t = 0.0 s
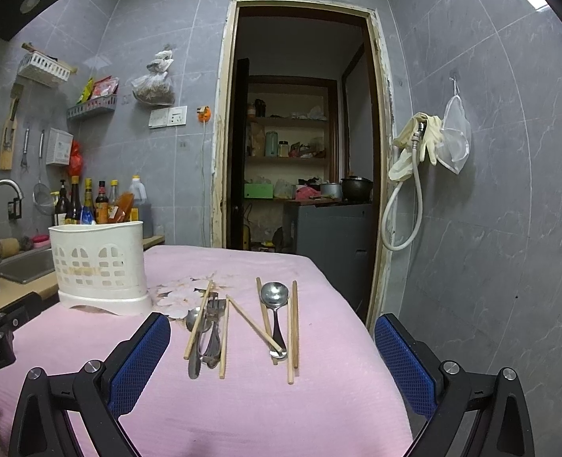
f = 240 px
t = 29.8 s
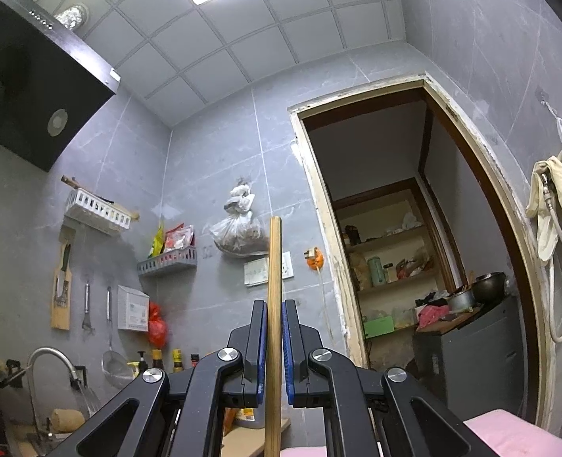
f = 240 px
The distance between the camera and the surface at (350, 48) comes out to 1082mm.
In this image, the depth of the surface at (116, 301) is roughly 729mm.
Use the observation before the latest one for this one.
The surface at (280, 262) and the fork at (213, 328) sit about 343mm from each other.
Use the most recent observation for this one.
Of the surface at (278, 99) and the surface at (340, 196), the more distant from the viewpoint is the surface at (340, 196).
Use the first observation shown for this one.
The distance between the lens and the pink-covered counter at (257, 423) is 138mm.
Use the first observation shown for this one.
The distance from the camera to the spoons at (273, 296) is 344mm.
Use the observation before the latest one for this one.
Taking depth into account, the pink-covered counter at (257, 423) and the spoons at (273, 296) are 211mm apart.
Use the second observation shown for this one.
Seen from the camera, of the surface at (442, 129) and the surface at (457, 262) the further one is the surface at (457, 262).
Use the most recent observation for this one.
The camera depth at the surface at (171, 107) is 1258mm.
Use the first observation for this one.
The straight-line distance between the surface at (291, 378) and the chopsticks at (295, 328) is 85mm.
